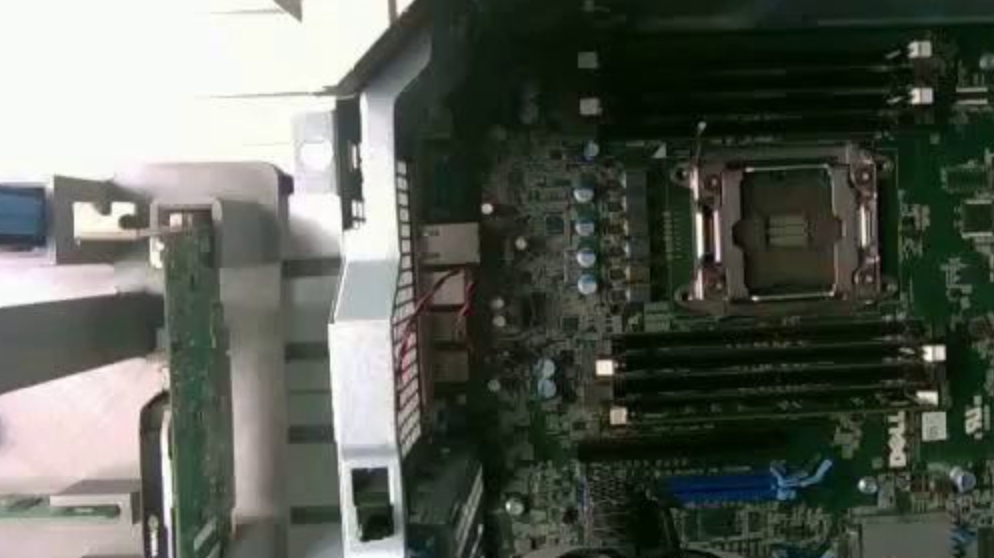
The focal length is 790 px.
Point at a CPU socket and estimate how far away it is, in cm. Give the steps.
Location: (787, 221)
Opposite edges: (694, 229), (876, 222)
Size in the image = √((876 - 694)² + (229 - 222)²) = 182 px
Actual size ≈ 8.3 cm
Depth = focal length · actual size / size in the image = 790 · 8.3 / 182 = 36.0 cm
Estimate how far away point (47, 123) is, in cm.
37.0
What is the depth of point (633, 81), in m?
0.354
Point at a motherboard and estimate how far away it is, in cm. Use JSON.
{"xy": [765, 327], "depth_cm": 36.0}
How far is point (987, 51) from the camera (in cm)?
36.2
